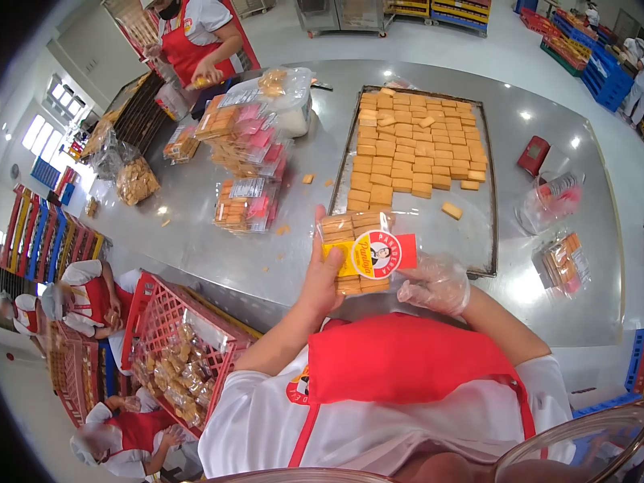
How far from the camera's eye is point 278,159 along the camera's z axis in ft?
1.639

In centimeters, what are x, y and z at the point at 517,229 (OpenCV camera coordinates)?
(40.6, -2.7, 39.8)

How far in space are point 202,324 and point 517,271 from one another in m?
1.175

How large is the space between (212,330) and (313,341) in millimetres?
892

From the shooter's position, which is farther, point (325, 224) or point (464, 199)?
point (464, 199)

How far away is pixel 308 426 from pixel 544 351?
1.110 feet

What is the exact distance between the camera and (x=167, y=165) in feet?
2.391

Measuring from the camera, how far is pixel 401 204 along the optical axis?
1.422 feet

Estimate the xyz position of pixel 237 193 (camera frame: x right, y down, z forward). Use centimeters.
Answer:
(-18.3, -10.3, 50.2)

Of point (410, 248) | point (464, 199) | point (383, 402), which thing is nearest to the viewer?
point (383, 402)

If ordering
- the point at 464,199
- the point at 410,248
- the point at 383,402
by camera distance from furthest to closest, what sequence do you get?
1. the point at 464,199
2. the point at 410,248
3. the point at 383,402

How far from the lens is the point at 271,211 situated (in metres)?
0.517

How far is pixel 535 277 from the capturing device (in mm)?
361

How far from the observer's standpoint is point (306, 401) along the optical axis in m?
0.205

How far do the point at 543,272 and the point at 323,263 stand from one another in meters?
0.458

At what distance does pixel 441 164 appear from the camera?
429mm

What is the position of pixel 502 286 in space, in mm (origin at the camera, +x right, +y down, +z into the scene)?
(346, 87, 379)

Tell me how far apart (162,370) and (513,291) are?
135.0 centimetres

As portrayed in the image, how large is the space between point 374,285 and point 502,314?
19.4 centimetres

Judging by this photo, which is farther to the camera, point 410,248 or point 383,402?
point 410,248

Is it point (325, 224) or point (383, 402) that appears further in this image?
point (325, 224)

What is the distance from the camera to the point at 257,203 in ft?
1.655

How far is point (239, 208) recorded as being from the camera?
1.614 feet
